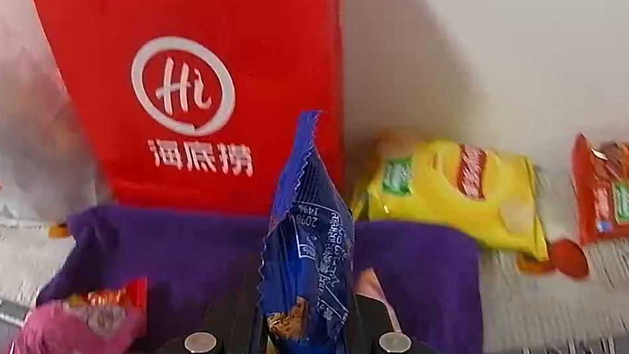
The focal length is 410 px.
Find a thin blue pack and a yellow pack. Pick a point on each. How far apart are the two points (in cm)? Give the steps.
Thin blue pack: pixel (306, 261), depth ≈ 8.3 cm
Yellow pack: pixel (473, 190), depth ≈ 34.6 cm
Difference across the image ≈ 16.0 cm
Depth difference = 34.6 - 8.3 = 26.3 cm
Total distance = √(difference across the image² + depth difference²) = √(16.0² + 26.3²) = 30.8 cm
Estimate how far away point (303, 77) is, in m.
0.264
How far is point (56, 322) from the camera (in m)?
0.226
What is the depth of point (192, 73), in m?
0.278
